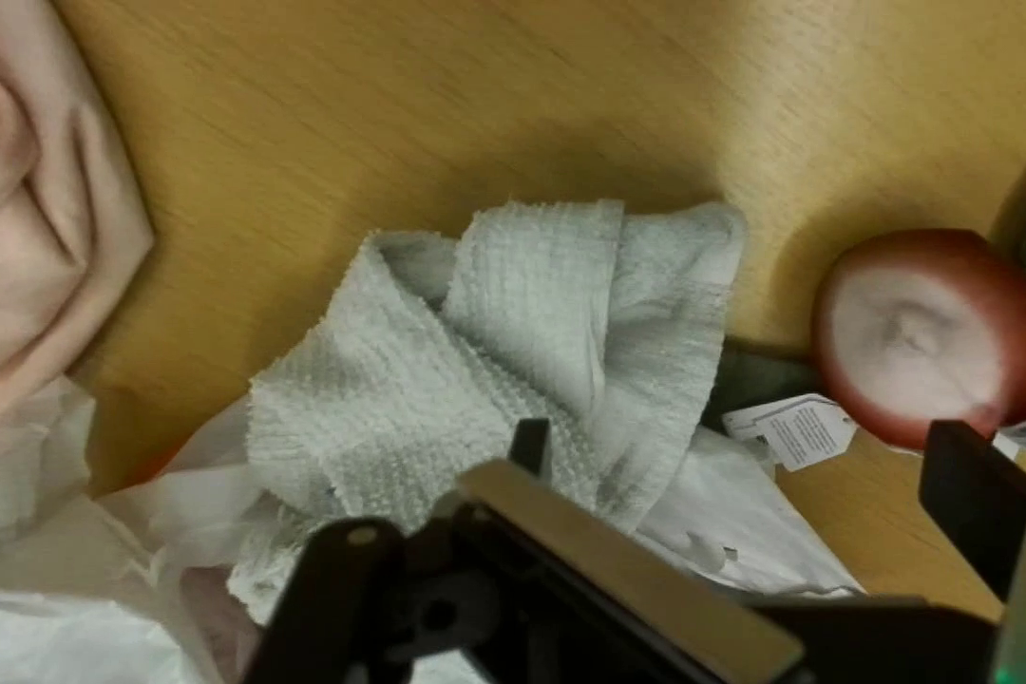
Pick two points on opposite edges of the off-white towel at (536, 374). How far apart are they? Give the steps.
Physical size ≈ 17.4 cm
Edge pixels: (247, 445), (723, 329)
Size in pixels = sqrt((723 - 247)^2 + (445 - 329)^2) = 490 px
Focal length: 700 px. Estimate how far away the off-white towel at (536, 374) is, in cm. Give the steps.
Distance from the camera = focal length * physical size / size in pixels = 700 * 17.4 / 490 = 24.9 cm
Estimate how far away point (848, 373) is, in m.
0.24
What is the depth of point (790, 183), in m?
0.26
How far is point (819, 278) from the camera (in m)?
0.28
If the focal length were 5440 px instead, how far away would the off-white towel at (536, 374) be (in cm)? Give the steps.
Distance from the camera = focal length * physical size / size in pixels = 5440 * 17.4 / 490 = 193.2 cm
